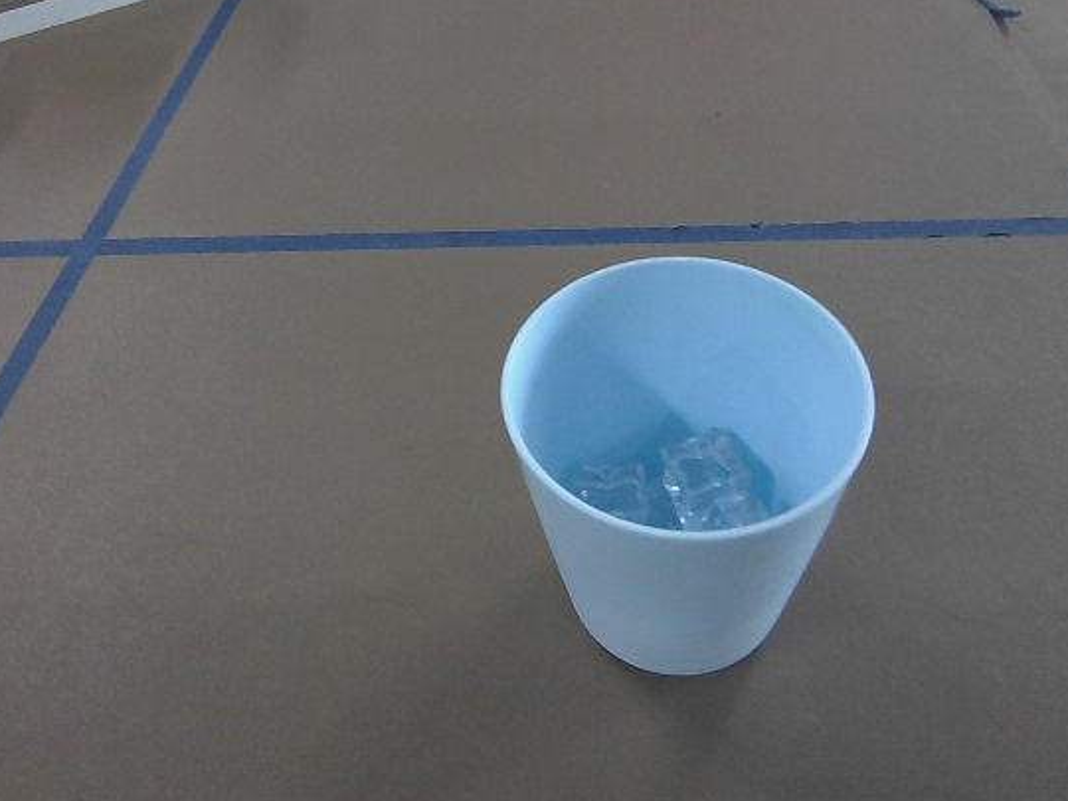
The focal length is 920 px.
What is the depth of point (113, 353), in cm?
32.8
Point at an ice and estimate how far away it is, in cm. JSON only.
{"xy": [711, 483], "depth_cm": 23.1}
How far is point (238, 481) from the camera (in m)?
0.28
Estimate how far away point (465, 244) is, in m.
0.36
